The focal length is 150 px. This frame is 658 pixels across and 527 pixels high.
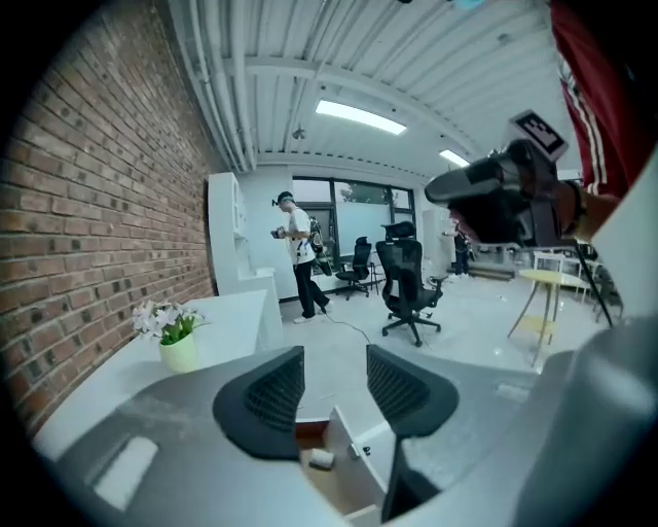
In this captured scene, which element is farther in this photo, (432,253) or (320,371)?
(432,253)

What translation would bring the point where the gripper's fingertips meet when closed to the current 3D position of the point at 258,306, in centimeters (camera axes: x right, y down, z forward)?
(-40.7, 15.6, 66.1)

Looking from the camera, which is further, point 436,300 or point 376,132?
point 376,132

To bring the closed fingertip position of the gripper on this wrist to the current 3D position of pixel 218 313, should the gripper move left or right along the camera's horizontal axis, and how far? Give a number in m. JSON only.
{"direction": "left", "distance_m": 0.593}

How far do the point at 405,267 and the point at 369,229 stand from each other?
8.386 ft

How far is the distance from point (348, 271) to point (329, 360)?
6.592 ft

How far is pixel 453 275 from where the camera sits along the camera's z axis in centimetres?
320.6

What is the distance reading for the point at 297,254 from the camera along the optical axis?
1830mm

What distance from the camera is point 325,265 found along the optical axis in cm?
201.1

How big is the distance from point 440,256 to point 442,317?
2.676 m

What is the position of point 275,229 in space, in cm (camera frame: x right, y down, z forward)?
(-103.4, -68.0, 262.3)

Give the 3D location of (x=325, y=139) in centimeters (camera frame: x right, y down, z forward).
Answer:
(-13.1, -216.9, 219.4)

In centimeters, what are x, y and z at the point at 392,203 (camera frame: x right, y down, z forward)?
(155.6, -168.5, 377.2)

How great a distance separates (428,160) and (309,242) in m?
3.303

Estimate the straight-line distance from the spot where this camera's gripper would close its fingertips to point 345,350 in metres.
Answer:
1.479

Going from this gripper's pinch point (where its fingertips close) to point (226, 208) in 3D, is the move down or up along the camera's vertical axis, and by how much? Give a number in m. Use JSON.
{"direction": "up", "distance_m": 0.637}

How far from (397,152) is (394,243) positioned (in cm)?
259.5

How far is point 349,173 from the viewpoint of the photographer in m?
3.081

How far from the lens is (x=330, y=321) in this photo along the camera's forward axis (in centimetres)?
200.2

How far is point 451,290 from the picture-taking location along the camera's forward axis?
7.972 ft

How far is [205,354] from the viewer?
0.346m

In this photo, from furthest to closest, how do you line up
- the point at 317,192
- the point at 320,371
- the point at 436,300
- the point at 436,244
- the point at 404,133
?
the point at 436,244, the point at 317,192, the point at 404,133, the point at 436,300, the point at 320,371

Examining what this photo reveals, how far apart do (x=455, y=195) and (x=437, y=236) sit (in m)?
4.363

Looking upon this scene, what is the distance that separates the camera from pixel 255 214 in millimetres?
2458

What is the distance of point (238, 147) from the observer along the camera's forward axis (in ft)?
5.128

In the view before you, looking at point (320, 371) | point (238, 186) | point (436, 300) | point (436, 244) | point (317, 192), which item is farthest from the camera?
point (436, 244)

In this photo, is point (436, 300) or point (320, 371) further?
point (436, 300)
